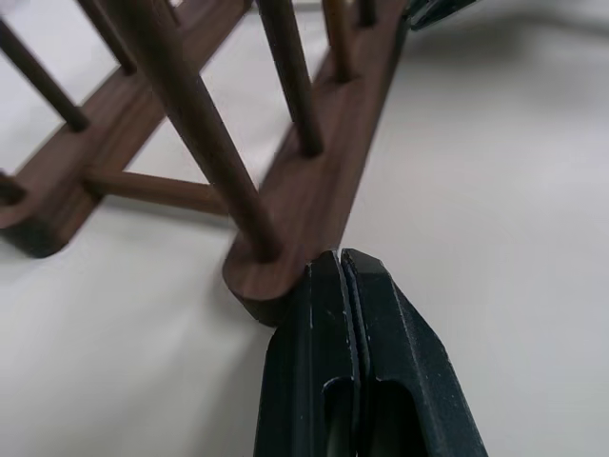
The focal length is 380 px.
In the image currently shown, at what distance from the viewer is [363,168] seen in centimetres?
12.6

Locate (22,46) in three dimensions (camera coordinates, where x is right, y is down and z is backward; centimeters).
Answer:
(-10.2, -6.7, -13.5)

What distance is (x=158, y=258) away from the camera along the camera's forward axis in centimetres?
12.4

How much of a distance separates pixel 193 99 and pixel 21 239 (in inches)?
4.15

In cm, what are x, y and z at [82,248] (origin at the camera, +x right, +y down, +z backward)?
(-8.1, 0.6, -13.6)

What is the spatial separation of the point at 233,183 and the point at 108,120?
4.27 inches

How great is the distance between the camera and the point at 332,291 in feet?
0.243

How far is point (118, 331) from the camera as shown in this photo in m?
0.112

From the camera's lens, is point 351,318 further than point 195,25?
No

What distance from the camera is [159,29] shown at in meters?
0.062

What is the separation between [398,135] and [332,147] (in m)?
0.024

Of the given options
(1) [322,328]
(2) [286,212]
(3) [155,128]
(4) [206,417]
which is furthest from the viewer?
(3) [155,128]

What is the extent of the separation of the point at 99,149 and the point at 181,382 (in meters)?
0.103

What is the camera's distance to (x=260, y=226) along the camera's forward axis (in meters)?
0.098

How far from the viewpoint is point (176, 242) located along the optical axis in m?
0.126

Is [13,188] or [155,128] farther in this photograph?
[155,128]

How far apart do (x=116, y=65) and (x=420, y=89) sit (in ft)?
0.578

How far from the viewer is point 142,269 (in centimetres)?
12.3

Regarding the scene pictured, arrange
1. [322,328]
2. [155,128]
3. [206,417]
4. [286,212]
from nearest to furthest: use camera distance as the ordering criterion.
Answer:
[322,328] < [206,417] < [286,212] < [155,128]

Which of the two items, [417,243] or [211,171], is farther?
[417,243]

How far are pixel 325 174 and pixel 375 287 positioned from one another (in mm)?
60

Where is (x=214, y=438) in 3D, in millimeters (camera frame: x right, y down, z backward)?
(-21, 50, -90)

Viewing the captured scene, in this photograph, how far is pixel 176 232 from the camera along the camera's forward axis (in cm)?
12.8
